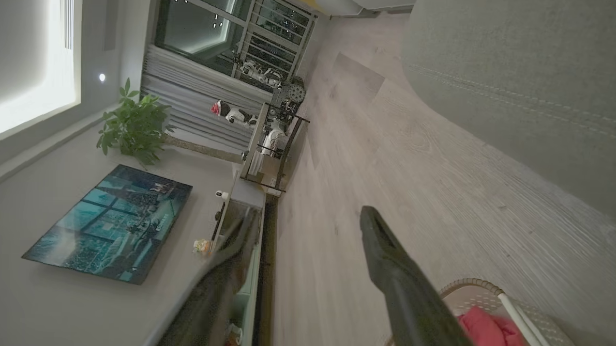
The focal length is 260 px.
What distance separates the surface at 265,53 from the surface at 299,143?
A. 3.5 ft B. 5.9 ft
B. 5.9 ft
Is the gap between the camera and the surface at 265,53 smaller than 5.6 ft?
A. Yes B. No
B. No
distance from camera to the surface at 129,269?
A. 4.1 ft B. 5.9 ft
B. 5.9 ft
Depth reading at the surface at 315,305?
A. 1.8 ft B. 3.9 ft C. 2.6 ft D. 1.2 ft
B. 3.9 ft
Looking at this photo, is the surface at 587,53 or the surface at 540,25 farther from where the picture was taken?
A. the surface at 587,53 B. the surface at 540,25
B. the surface at 540,25
